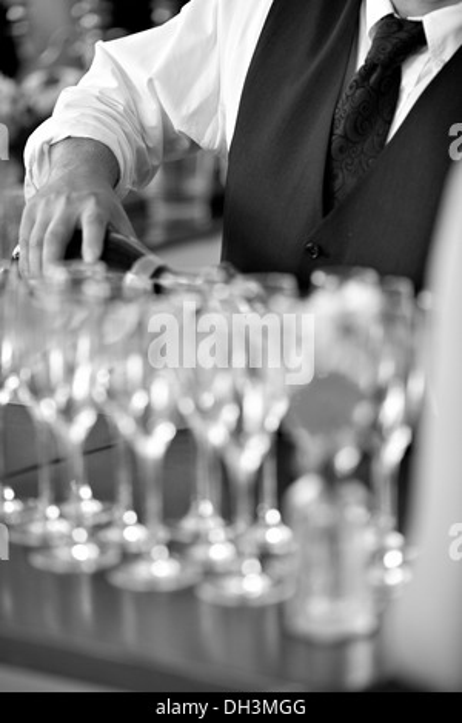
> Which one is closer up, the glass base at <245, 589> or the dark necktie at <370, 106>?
the glass base
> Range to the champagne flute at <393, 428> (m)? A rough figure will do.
1.52 m
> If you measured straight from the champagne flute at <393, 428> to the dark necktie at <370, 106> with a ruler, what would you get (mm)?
565 mm
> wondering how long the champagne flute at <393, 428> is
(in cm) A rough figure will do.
21 cm
